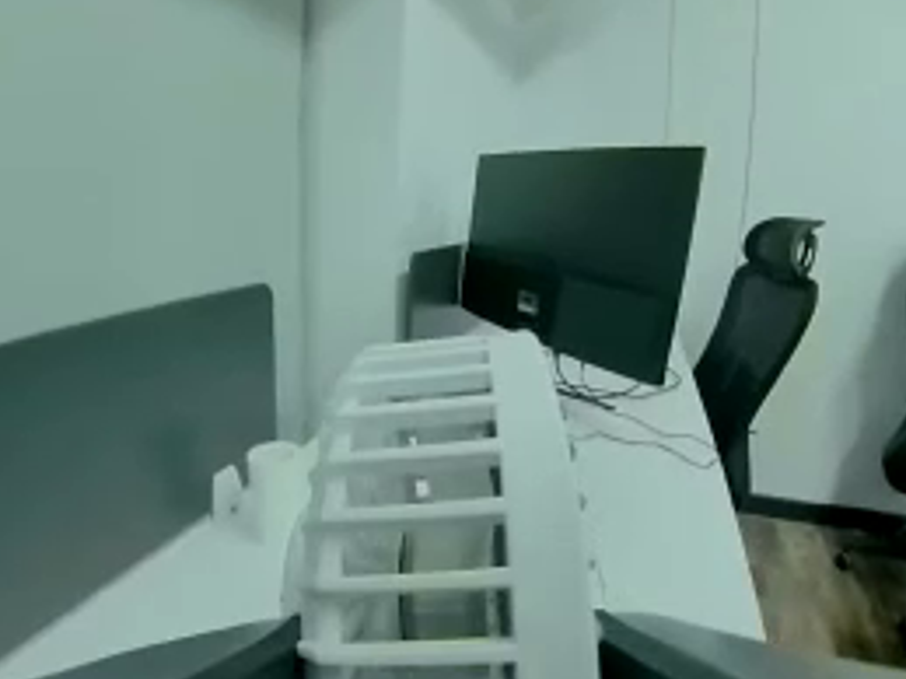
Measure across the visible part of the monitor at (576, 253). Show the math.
True span ≈ 35.1 cm
Opposite edges: (561, 350), (593, 150)
Apparent span = √((593 − 561)² + (350 − 150)²) = 203 px
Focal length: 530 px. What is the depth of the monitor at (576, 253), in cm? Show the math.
Distance from the camera = focal length × true span ÷ apparent span = 530 × 35.1 ÷ 203 = 91.6 cm
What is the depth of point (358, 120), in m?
0.943
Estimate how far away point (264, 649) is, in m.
0.075
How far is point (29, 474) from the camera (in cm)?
33.3
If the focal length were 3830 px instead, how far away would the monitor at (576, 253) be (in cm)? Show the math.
Distance from the camera = focal length × true span ÷ apparent span = 3830 × 35.1 ÷ 203 = 662.2 cm
